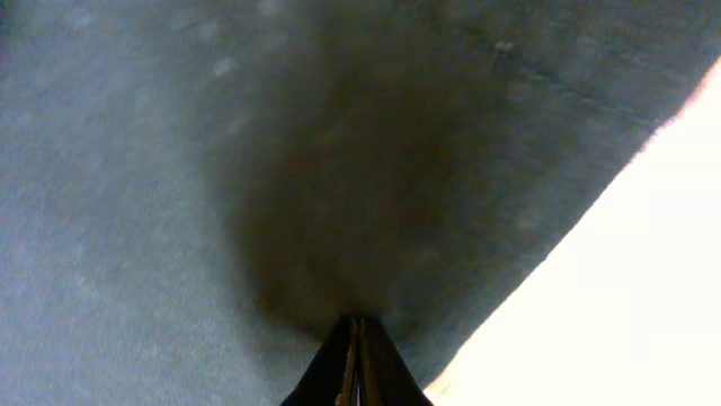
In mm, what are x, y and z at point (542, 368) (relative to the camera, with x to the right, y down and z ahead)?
(50, 45, 99)

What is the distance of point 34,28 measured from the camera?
0.231 ft

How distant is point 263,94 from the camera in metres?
0.072

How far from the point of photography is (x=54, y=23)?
7.0cm

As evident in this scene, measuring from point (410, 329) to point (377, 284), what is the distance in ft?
0.055

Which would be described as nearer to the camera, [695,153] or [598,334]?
[695,153]

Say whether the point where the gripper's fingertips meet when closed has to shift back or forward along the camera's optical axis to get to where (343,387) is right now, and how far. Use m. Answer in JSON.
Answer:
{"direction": "back", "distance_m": 0.034}

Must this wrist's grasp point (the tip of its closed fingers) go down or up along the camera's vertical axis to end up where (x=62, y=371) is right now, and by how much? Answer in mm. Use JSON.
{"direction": "down", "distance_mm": 20}

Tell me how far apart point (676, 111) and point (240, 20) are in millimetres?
82

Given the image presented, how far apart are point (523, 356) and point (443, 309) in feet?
0.090

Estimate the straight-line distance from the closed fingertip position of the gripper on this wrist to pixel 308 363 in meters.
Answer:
0.021

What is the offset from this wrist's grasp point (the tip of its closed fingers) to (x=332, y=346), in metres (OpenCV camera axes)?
(-0.005, -0.006, -0.022)

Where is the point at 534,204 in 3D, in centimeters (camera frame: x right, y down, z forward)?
(3.8, 0.1, 7.8)

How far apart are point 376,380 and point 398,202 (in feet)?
0.118

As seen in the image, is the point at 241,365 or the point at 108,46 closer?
the point at 108,46

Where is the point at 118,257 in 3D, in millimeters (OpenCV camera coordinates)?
(-62, 15, 94)

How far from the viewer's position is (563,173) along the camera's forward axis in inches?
2.94

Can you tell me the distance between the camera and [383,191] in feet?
0.261

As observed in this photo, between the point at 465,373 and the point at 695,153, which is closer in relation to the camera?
the point at 695,153

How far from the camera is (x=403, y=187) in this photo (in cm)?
7.9

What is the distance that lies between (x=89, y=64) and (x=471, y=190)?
82 mm

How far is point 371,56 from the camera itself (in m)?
0.068

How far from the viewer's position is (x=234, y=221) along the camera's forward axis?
0.282 ft

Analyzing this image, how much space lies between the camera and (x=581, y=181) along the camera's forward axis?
0.246 ft

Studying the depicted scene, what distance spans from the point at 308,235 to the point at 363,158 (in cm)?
2.3
